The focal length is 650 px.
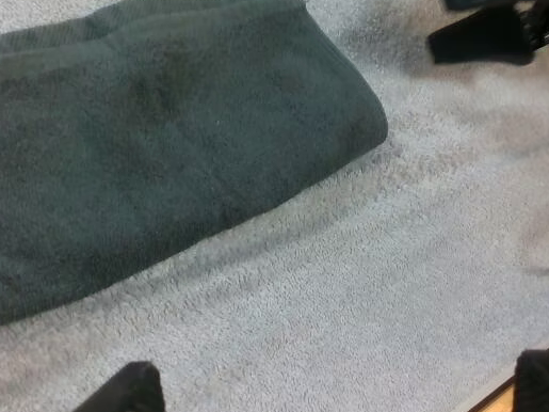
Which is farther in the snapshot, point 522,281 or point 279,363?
point 522,281

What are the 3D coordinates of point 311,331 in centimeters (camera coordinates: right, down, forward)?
(2.2, 7.4, 37.9)

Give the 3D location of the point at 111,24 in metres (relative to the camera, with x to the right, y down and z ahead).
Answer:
(-0.094, -0.105, 0.391)

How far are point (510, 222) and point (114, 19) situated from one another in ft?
1.049

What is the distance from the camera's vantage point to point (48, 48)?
369 millimetres

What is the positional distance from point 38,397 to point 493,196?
0.354 metres

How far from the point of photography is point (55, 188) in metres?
0.342

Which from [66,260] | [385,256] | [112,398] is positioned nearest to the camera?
[112,398]

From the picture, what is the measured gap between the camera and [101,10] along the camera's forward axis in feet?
1.286

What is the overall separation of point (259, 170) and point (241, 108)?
1.68 inches

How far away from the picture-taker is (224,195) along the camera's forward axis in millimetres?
382

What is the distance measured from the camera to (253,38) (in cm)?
43.7

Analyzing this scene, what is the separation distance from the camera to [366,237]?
424 millimetres

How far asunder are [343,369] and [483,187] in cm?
20.3

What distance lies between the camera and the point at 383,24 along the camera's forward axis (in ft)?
1.666

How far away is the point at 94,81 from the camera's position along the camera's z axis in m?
0.374

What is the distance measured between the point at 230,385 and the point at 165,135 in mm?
147

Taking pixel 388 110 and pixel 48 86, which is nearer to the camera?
pixel 48 86

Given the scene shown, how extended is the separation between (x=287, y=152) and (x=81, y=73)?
12.8 centimetres

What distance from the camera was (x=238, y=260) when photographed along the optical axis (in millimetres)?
374

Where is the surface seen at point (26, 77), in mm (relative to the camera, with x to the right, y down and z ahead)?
(-130, -67, 357)

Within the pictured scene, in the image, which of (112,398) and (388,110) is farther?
(388,110)

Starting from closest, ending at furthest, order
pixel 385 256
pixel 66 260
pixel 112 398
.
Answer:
1. pixel 112 398
2. pixel 66 260
3. pixel 385 256
